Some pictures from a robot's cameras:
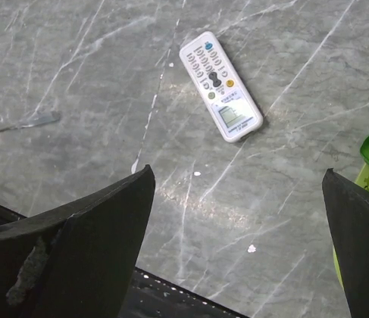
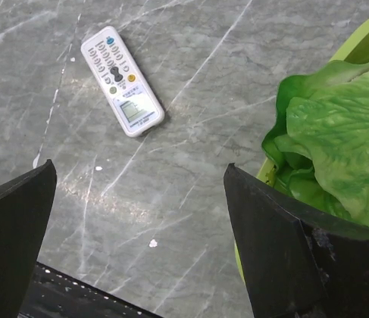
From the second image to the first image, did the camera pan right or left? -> Left.
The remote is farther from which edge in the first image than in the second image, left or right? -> Left.
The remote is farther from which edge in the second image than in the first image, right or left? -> Right.
